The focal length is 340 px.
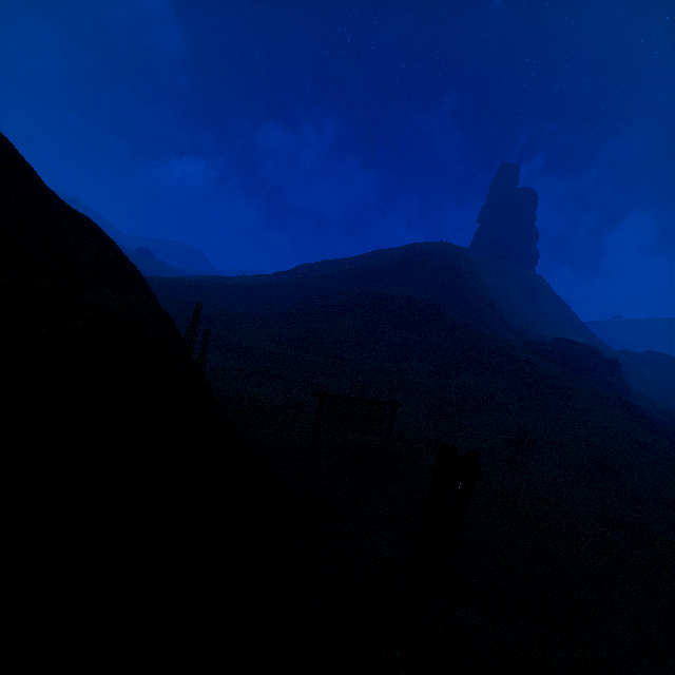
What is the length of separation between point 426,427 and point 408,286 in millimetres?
30573

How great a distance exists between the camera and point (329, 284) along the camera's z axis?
4762cm

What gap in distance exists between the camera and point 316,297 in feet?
140

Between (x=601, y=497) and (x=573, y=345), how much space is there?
37438 millimetres

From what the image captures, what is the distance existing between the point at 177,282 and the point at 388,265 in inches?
1200

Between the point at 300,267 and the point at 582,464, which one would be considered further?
the point at 300,267

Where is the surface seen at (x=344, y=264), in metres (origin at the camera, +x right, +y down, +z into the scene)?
(1.19, -12.71, 58.50)

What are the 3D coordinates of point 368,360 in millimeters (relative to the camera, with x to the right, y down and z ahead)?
(2872, 2093, 31156)

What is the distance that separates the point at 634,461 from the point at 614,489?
5.26 metres

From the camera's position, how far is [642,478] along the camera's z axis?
16.7 meters

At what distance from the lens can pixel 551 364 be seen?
1283 inches

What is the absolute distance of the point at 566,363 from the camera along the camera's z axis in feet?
121

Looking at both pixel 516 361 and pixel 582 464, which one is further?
pixel 516 361

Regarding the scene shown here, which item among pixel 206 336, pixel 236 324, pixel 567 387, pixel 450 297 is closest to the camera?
pixel 206 336

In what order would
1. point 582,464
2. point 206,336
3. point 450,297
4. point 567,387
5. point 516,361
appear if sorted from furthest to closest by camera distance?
point 450,297 > point 516,361 > point 567,387 > point 582,464 > point 206,336

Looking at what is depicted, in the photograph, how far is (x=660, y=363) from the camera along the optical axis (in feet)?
209

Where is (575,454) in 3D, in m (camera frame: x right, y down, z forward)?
(13.20, 6.47, 18.73)

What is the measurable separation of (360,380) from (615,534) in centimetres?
1790

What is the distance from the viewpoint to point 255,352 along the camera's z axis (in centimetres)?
2912

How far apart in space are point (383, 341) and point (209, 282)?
2825 centimetres

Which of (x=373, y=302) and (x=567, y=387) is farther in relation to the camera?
(x=373, y=302)

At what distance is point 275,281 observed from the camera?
5475cm

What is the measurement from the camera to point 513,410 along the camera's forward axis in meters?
24.5
